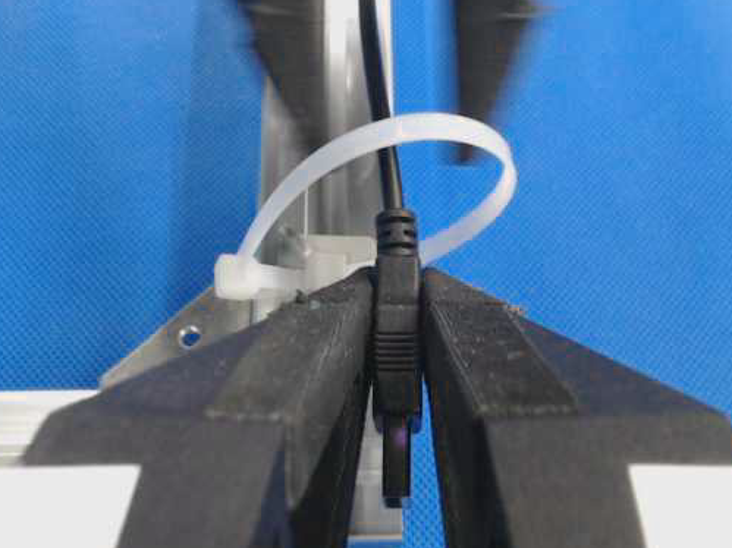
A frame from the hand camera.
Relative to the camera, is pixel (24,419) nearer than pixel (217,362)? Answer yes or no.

No

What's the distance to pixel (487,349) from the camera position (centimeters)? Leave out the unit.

10.1

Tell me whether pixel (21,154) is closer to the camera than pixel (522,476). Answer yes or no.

No

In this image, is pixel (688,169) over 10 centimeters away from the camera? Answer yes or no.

Yes

